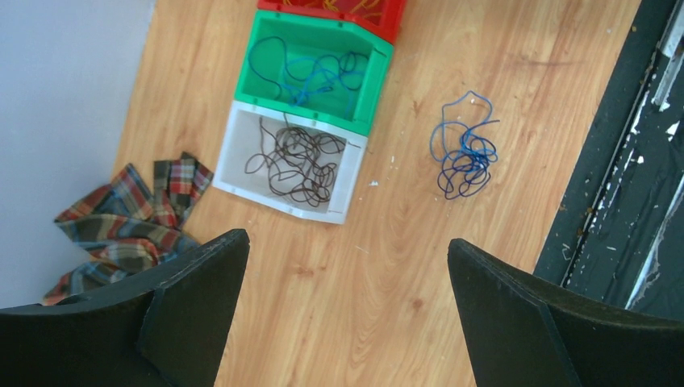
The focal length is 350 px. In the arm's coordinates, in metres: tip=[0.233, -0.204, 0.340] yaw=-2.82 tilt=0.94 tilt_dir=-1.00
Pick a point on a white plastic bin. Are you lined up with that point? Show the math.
White plastic bin: at (245, 185)
Going straight down, the gripper lands at: (430, 218)
Offset right in the image: about -0.244 m
Offset up in the image: about 0.041 m
Image right, in the arm's axes = (cos(yaw), sin(yaw)) = (cos(-2.82), sin(-2.82)) = (-0.949, -0.316)
Image up, in the arm's axes = (-sin(yaw), cos(yaw)) = (0.316, -0.949)
Move = offset right * image right + offset up * image up = -0.244 * (-0.949, -0.316) + 0.041 * (0.316, -0.949) = (0.245, 0.038) m
New position = tip + move = (0.233, -0.204) + (0.245, 0.038) = (0.478, -0.166) m
Distance to move = sqrt(0.245^2 + 0.038^2) = 0.248 m
Lined up (within 0.02 m)? 0.248 >= 0.02, so no
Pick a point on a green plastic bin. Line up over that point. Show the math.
Green plastic bin: at (314, 36)
Going straight down, the gripper lands at: (430, 218)
Offset right in the image: about -0.145 m
Offset up in the image: about 0.238 m
Image right, in the arm's axes = (cos(yaw), sin(yaw)) = (cos(-2.82), sin(-2.82)) = (-0.949, -0.316)
Image up, in the arm's axes = (-sin(yaw), cos(yaw)) = (0.316, -0.949)
Move = offset right * image right + offset up * image up = -0.145 * (-0.949, -0.316) + 0.238 * (0.316, -0.949) = (0.213, -0.180) m
New position = tip + move = (0.233, -0.204) + (0.213, -0.180) = (0.446, -0.384) m
Distance to move = sqrt(0.213^2 + (-0.180)^2) = 0.279 m
Lined up before moving (within 0.02 m)? 0.279 >= 0.02, so no
